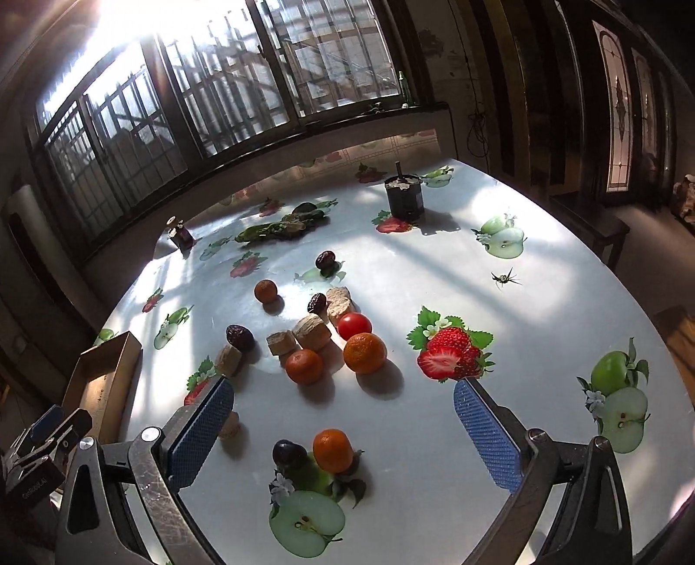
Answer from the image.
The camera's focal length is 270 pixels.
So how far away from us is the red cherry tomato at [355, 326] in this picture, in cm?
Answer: The red cherry tomato at [355, 326] sits about 24.5cm away.
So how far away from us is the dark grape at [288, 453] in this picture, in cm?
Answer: The dark grape at [288, 453] sits about 17.5cm away.
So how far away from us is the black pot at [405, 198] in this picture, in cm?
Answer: The black pot at [405, 198] sits about 38.7cm away.
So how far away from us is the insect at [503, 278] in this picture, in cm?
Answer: The insect at [503, 278] sits about 25.8cm away.
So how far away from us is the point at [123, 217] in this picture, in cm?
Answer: The point at [123, 217] sits about 129.5cm away.
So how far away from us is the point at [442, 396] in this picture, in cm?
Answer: The point at [442, 396] sits about 19.3cm away.
